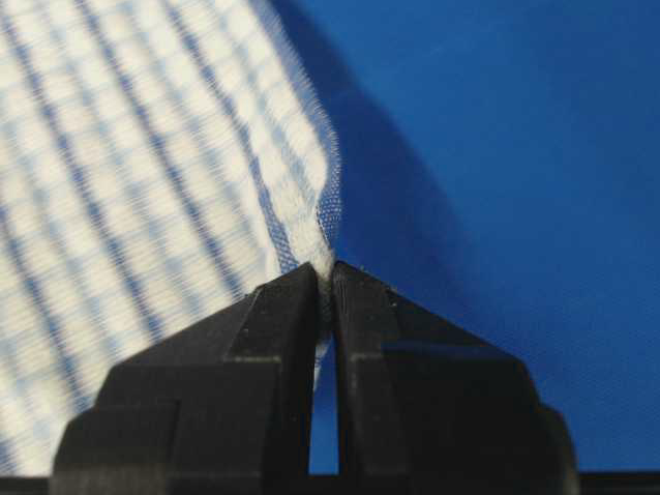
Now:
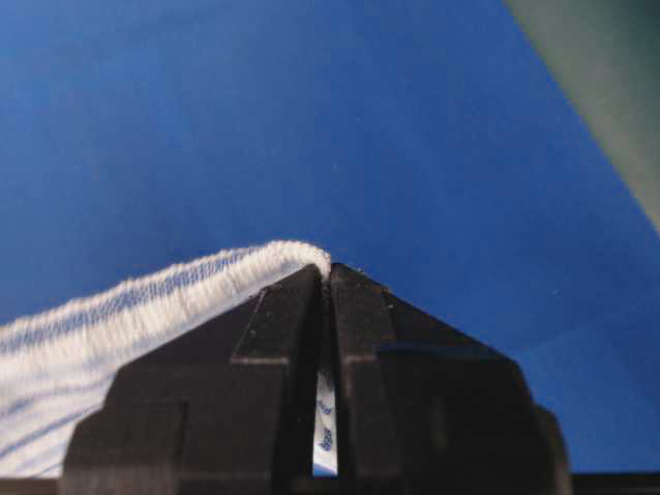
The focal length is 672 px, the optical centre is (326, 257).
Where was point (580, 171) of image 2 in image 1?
out of view
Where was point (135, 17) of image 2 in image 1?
out of view
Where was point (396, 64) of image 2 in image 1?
out of view
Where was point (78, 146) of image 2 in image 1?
out of view
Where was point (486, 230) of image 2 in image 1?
out of view
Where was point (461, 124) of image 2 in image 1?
out of view
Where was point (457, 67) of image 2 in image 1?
out of view
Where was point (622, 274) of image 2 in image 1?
out of view
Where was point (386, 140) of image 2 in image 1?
out of view
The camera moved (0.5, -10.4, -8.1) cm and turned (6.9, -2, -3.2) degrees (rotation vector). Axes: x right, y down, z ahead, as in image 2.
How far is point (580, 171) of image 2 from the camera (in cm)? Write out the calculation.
Match in image 1: out of view, so can't triangulate
Estimated depth ≈ 36.0 cm
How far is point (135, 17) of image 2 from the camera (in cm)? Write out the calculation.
Match in image 1: out of view, so can't triangulate
Estimated depth ≈ 41.3 cm
